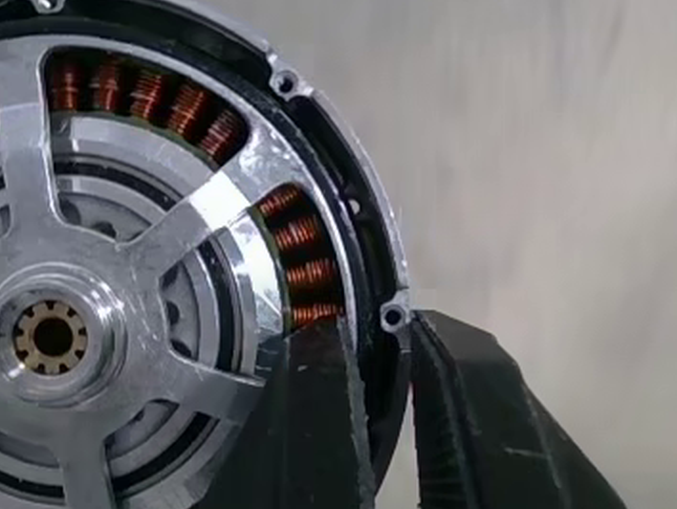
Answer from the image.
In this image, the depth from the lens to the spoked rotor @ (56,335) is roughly 96 millimeters.
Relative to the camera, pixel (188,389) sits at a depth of 95 millimeters.
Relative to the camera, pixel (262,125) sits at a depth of 100 millimeters.
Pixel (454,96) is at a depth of 156 millimeters.
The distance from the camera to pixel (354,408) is 74 millimeters.
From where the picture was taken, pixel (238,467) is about 67 millimeters away.
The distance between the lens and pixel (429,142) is 155 millimeters.
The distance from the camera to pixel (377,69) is 153 millimeters.
